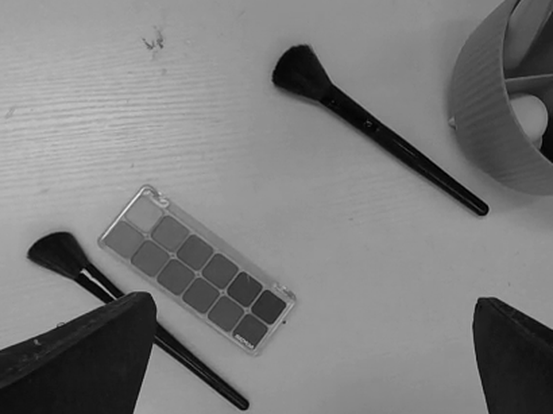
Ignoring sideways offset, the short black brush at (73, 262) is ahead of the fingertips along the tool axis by 0.122 m.
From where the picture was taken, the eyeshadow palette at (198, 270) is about 0.357 m away.
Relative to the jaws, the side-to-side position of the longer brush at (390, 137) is 0.047 m to the right.
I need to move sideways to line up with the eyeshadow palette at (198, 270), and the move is 0.084 m to the left.
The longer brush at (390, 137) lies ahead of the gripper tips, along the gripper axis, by 0.219 m.
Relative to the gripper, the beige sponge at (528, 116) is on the right.
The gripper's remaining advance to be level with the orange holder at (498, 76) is 0.194 m.
